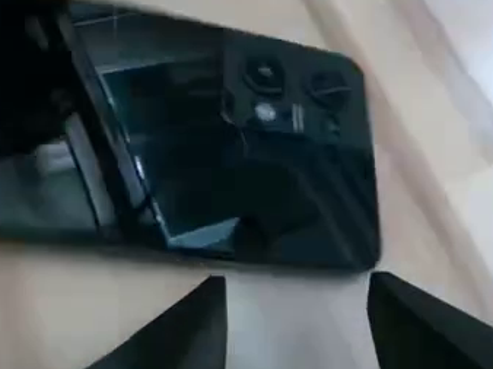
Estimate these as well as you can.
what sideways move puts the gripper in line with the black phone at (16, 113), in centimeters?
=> left 6.8
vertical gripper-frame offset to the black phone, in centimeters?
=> up 4.0
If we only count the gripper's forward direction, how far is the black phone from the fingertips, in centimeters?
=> 2.0
